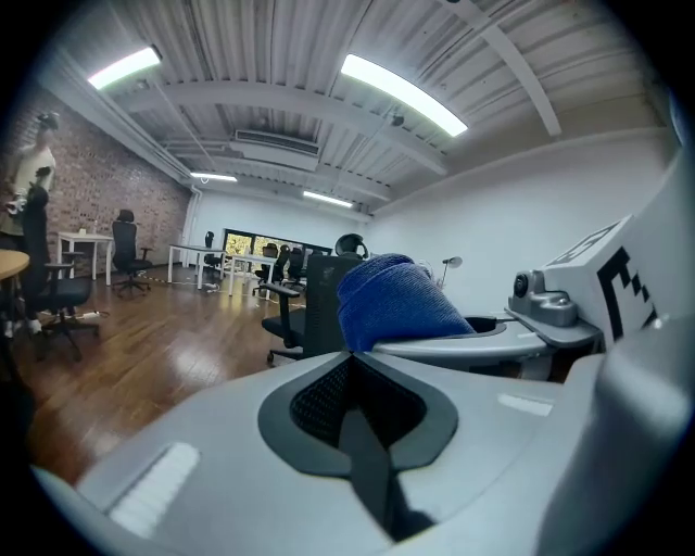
Input: What's the distance from my viewpoint to the cloth at pixel (393, 304)? Use a full sentence.
Output: The range from the camera to the cloth at pixel (393, 304) is 0.11 m.
Input: What is the depth value of the surface at (422, 241)? Tell me briefly.
Output: The depth at the surface at (422, 241) is 2.77 m.
Input: Report the depth value at the surface at (275, 202). Use a full sentence.
Output: The z-distance from the camera to the surface at (275, 202) is 4.44 m.
Input: Find the distance between the surface at (437, 304) and the camera. Use a full sentence.
Output: From the viewpoint of this photo, the surface at (437, 304) is 0.10 m away.
Input: Work out how far the surface at (413, 134) is from the camera's viewpoint. Use a full sentence.
Output: From where the picture was taken, the surface at (413, 134) is about 1.88 m away.
Input: Checking: how far is the surface at (222, 252) from my camera right now? Use a full sentence.
Output: Seen from the camera, the surface at (222, 252) lies at a depth of 3.37 m.
